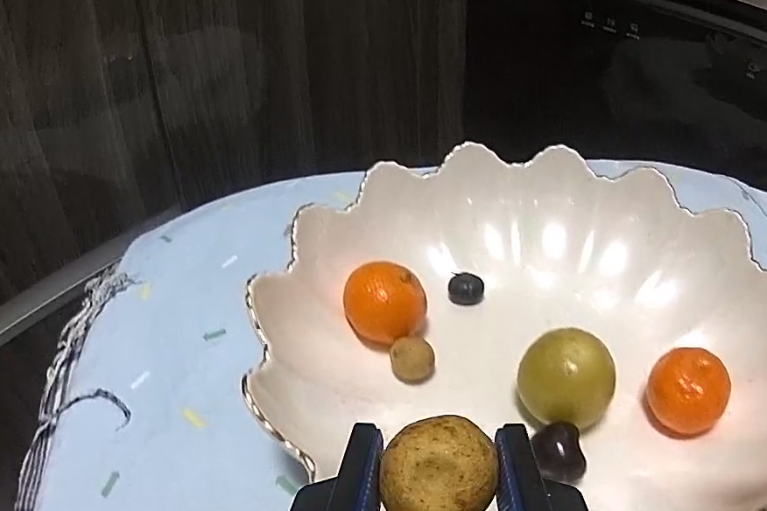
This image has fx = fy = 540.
[request] Measure the light blue cloth seen at x=164, y=487 to the dark fruit seen at x=558, y=451, straight line. (Unit: inches) Format: JSON
[reply] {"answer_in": 7.3}
[request] 4.5 in wide hole, the green fruit seen at x=567, y=369 pass or not
Format: JSON
[reply] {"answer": true}
[request] Which lies at a shorter distance from the camera: the yellow-green fruit seen at x=441, y=464 or the light blue cloth? Format: JSON
[reply] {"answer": "yellow-green fruit"}
